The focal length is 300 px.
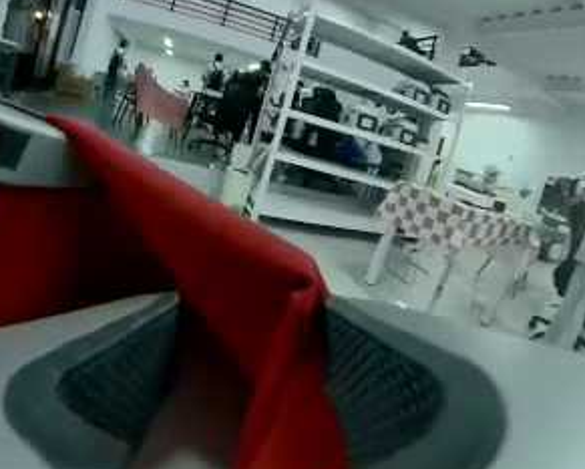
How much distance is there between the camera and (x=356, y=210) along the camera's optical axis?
3.151m

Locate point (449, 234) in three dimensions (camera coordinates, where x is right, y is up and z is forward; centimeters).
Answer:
(85.1, -2.9, 164.2)

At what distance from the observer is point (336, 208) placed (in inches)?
117.74

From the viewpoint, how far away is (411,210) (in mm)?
1947

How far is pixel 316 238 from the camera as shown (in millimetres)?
2666

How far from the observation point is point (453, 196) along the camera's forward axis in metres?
1.808

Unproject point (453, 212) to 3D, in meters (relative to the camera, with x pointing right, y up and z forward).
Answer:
(0.883, 0.088, 1.637)

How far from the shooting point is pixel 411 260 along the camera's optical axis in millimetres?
2957

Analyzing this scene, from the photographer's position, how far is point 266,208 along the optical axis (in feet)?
8.619

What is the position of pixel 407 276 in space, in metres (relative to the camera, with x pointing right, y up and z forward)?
(0.951, -0.371, 2.602)

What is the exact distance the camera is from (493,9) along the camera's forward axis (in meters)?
2.802

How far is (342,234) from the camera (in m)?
2.977
